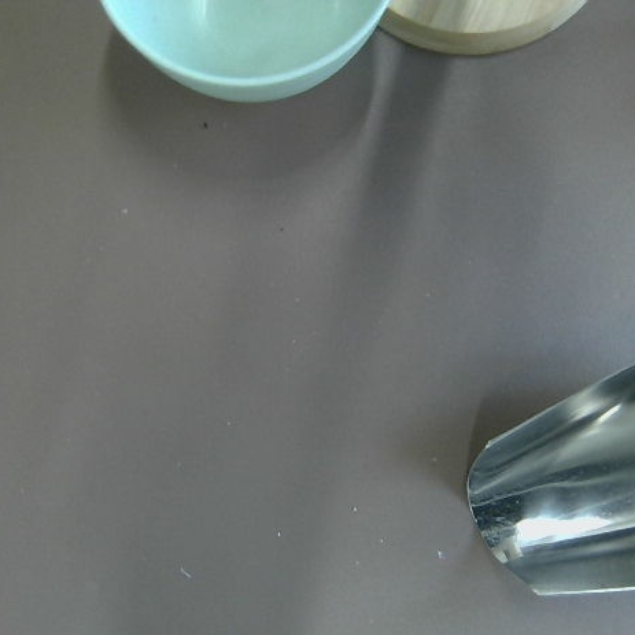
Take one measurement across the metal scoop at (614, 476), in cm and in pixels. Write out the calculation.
Actual size ≈ 9.8 cm
Endpoints: (607, 377), (622, 590)
Size in pixels = √((622 - 607)² + (590 - 377)²) = 214 px
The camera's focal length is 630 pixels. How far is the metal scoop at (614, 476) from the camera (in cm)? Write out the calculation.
Depth = focal length × actual size / size in pixels = 630 × 9.8 / 214 = 28.9 cm
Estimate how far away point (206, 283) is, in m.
0.312
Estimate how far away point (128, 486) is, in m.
0.304
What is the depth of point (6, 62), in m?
0.325
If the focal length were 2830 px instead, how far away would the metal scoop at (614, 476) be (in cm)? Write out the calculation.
Depth = focal length × actual size / size in pixels = 2830 × 9.8 / 214 = 129.6 cm
